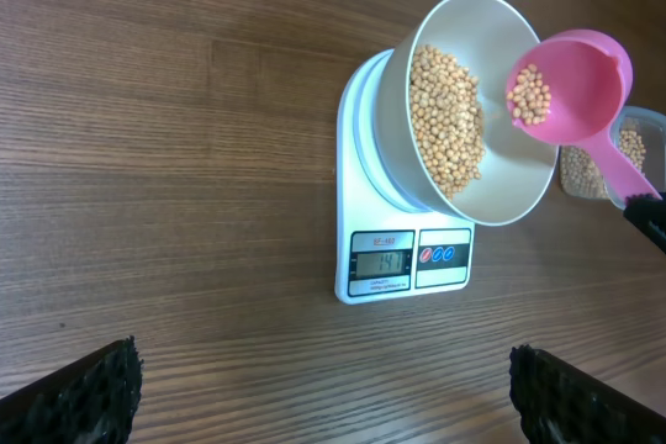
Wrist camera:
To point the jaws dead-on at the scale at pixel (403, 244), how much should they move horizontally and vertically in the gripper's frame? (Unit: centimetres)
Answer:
Right: 6.0 cm; down: 9.9 cm.
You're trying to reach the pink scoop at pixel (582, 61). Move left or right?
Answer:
Right.
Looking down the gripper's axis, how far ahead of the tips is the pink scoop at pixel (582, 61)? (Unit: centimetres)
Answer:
19.7 cm.
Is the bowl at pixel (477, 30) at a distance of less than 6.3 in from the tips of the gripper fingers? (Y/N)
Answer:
N.
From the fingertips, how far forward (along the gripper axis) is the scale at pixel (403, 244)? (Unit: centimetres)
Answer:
23.6 cm.
